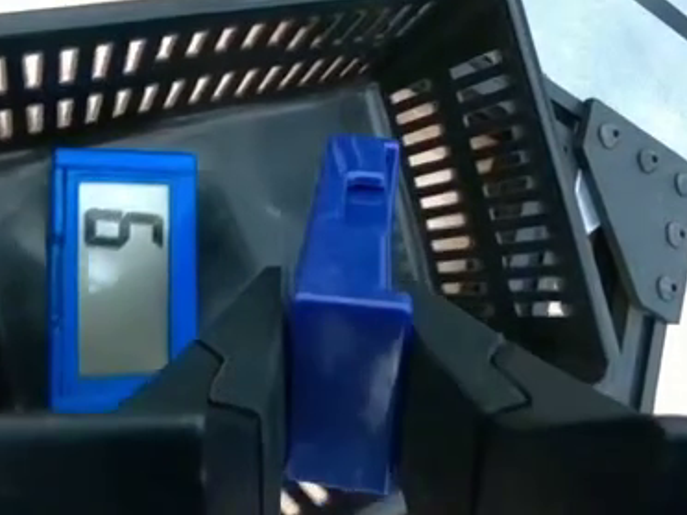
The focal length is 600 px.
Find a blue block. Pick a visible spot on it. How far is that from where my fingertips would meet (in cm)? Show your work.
Where the fingertips would meet: at (326, 291), depth ≈ 10.9 cm
Blue block: at (344, 296), depth ≈ 7.9 cm
Forward = object depth - fingertip depth = 7.9 - 10.9 = -3.0 cm
Right of the fingertips ≈ 0.0 cm
Down from the fingertips ≈ -0.4 cm
Distance = sqrt(forward^2 + right^2 + down^2) = sqrt((-3.0)^2 + 0.0^2 + (-0.4)^2) = 3.0 cm
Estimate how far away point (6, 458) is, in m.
0.036
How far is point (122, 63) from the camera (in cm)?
13.2
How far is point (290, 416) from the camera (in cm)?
8.4
